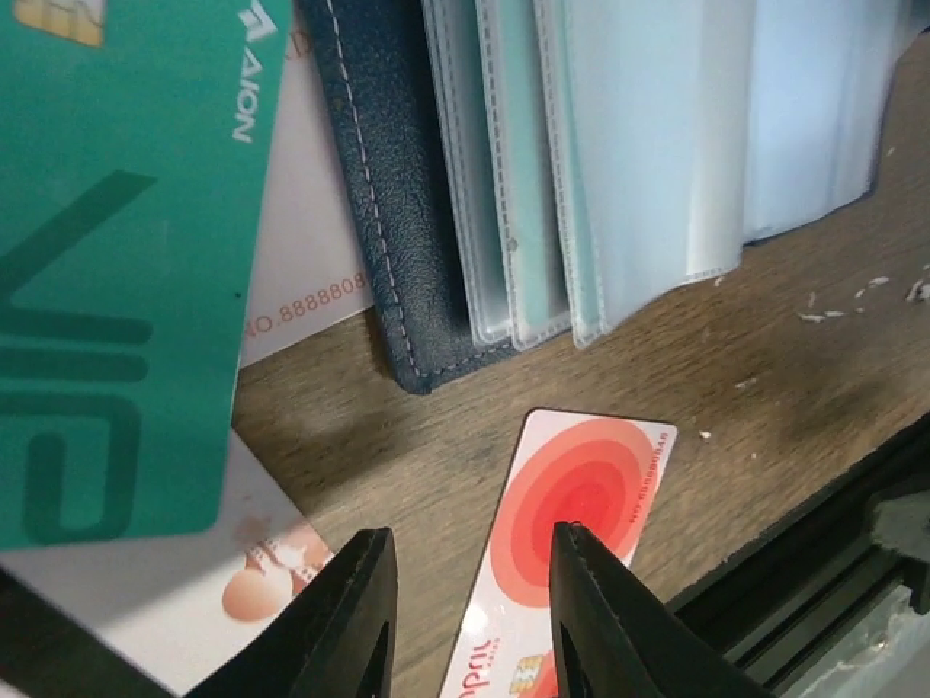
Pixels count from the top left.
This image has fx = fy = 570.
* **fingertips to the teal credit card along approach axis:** 0.3 inches
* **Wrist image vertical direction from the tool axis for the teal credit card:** Up
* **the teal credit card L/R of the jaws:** Left
